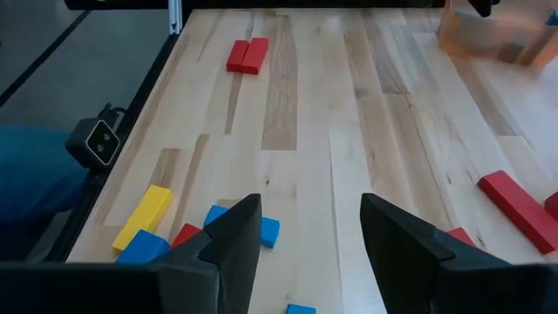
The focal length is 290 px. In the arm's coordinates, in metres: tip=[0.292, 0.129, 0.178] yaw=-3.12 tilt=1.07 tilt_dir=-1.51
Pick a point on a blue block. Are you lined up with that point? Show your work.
Blue block: pixel (148, 245)
Going straight down, the gripper lands: below the picture
Gap right in the picture: about -0.145 m
Gap up in the picture: about 0.053 m
Picture right, in the arm's axes = (cos(yaw), sin(yaw)) = (cos(-3.12), sin(-3.12)) = (-1.000, -0.022)
Picture up, in the arm's axes = (-sin(yaw), cos(yaw)) = (0.022, -1.000)
Move = gap right * picture right + gap up * picture up = -0.145 * (-1.000, -0.022) + 0.053 * (0.022, -1.000) = (0.146, -0.050) m
Goal = tip + move = (0.292, 0.129) + (0.146, -0.050) = (0.438, 0.079) m
Distance to move = sqrt(0.146^2 + (-0.050)^2) = 0.154 m
Lined up (within 0.02 m)? 0.154 >= 0.02, so no
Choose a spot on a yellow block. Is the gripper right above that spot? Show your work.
Yellow block: pixel (144, 219)
Going straight down, the gripper lands: below the picture
Gap right in the picture: about -0.165 m
Gap up in the picture: about 0.087 m
Picture right, in the arm's axes = (cos(yaw), sin(yaw)) = (cos(-3.12), sin(-3.12)) = (-1.000, -0.022)
Picture up, in the arm's axes = (-sin(yaw), cos(yaw)) = (0.022, -1.000)
Move = gap right * picture right + gap up * picture up = -0.165 * (-1.000, -0.022) + 0.087 * (0.022, -1.000) = (0.167, -0.083) m
Goal = tip + move = (0.292, 0.129) + (0.167, -0.083) = (0.459, 0.046) m
Distance to move = sqrt(0.167^2 + (-0.083)^2) = 0.186 m
Lined up (within 0.02 m)? 0.186 >= 0.02, so no
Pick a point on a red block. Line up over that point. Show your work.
Red block: pixel (534, 221)
Going straight down, the gripper lands: below the picture
Gap right in the picture: about 0.233 m
Gap up in the picture: about 0.083 m
Picture right, in the arm's axes = (cos(yaw), sin(yaw)) = (cos(-3.12), sin(-3.12)) = (-1.000, -0.022)
Picture up, in the arm's axes = (-sin(yaw), cos(yaw)) = (0.022, -1.000)
Move = gap right * picture right + gap up * picture up = 0.233 * (-1.000, -0.022) + 0.083 * (0.022, -1.000) = (-0.231, -0.088) m
Goal = tip + move = (0.292, 0.129) + (-0.231, -0.088) = (0.061, 0.041) m
Distance to move = sqrt((-0.231)^2 + (-0.088)^2) = 0.247 m
Already lined up (within 0.02 m)? 0.247 >= 0.02, so no
